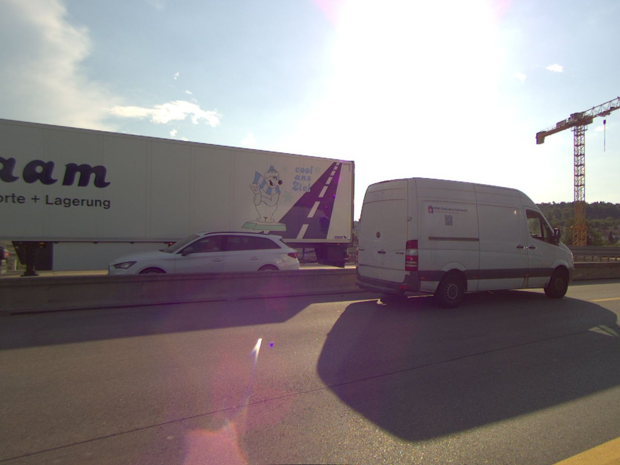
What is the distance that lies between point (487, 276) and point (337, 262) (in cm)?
326

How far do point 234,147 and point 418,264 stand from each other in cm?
710

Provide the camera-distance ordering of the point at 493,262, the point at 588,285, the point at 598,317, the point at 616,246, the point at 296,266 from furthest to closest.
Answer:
the point at 616,246 > the point at 588,285 > the point at 296,266 > the point at 493,262 > the point at 598,317

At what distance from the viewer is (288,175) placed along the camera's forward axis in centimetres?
1278

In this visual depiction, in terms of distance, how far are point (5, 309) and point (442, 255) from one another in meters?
7.91

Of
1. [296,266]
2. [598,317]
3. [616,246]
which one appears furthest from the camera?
[616,246]

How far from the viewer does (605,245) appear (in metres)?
30.1

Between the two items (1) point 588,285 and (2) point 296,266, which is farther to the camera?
(1) point 588,285

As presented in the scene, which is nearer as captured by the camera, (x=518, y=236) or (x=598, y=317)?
(x=598, y=317)

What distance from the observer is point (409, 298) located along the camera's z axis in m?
8.40

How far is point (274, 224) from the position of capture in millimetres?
12627

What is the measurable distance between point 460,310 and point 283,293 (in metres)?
3.77

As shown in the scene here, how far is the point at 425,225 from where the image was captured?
7.52 m

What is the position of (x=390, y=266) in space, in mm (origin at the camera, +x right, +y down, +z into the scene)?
(1487, 613, 7089)

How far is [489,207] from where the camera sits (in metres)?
8.38

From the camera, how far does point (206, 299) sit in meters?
7.82

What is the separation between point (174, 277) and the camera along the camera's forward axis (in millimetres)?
7689

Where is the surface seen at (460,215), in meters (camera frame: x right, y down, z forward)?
(3.15, -0.34, 7.95)

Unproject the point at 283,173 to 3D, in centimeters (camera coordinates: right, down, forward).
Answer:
(-89, -188, 1273)

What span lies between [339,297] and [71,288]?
5.16m

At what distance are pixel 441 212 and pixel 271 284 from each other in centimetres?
395

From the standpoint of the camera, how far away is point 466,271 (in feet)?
26.3

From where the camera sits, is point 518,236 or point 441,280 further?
point 518,236
